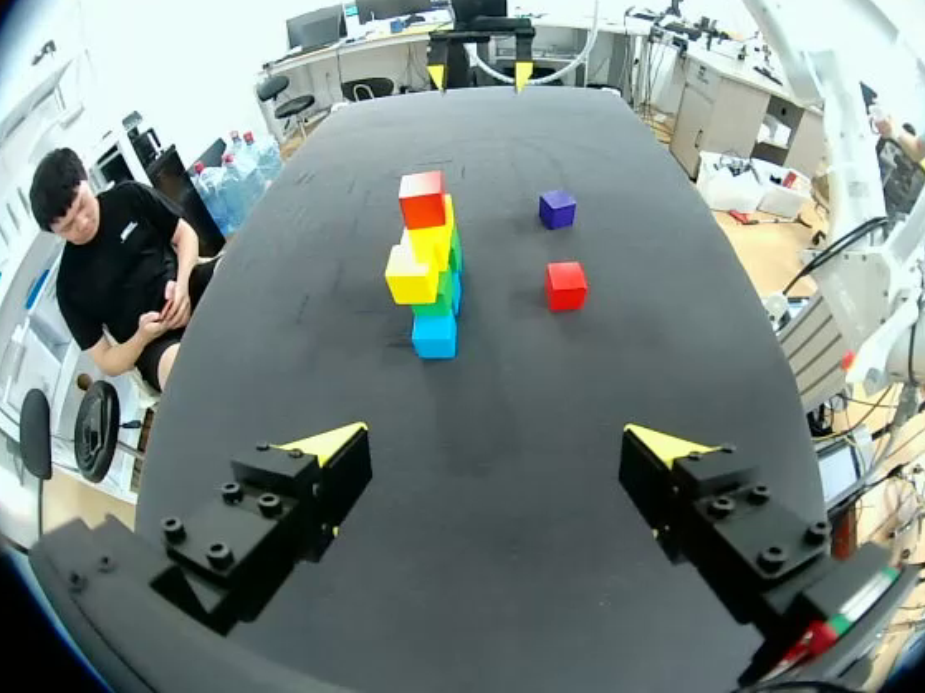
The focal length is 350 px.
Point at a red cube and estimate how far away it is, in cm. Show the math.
Location: (565, 278)
Endpoints: (566, 262), (566, 310)
Apparent size = 310 − 262 = 48 px
True size ≈ 4.3 cm
Distance = focal length × true size ÷ apparent size = 350 × 4.3 ÷ 48 = 31.4 cm
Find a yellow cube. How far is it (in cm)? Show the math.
Location: (409, 278)
Endpoints: (412, 250), (412, 303)
Apparent size = 303 − 250 = 53 px
True size ≈ 3.7 cm
Distance = focal length × true size ÷ apparent size = 350 × 3.7 ÷ 53 = 24.4 cm
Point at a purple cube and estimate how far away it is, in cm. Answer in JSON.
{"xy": [556, 204], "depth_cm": 36.0}
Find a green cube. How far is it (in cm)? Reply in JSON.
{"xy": [442, 303], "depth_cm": 26.3}
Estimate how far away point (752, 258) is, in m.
1.415
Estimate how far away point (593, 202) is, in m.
0.412
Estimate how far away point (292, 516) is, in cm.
5.3
